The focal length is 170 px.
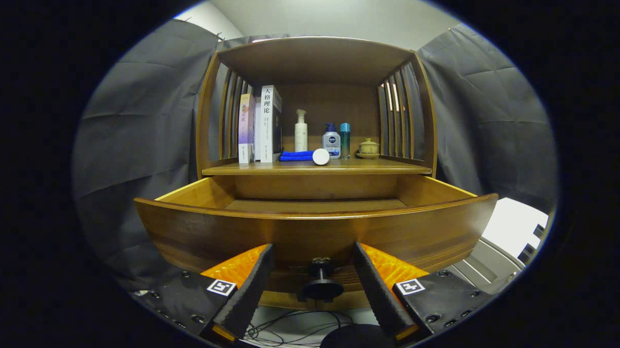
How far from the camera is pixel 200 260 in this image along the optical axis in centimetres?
14.7

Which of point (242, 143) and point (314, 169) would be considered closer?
point (314, 169)

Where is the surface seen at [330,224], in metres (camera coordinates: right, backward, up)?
(0.017, -0.133, -0.048)

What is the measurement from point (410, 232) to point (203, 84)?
509 mm

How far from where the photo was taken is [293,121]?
0.637 m

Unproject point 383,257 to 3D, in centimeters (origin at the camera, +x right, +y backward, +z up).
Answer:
(5.7, -10.6, -7.5)

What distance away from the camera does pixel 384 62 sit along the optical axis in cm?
36.8

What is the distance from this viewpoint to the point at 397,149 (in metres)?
0.492

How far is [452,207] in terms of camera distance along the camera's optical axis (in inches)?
5.12

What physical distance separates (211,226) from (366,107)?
0.693 metres

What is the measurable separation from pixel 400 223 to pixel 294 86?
0.698 m

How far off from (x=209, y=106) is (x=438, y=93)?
146.3 cm

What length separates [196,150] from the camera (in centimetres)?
32.3

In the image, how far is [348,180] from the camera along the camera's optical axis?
1.490 ft

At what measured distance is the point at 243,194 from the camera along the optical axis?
46.8cm

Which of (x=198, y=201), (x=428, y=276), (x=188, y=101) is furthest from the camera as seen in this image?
(x=188, y=101)

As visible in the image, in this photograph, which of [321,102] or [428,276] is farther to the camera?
[321,102]

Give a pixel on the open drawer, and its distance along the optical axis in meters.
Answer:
(312,235), 0.135 meters
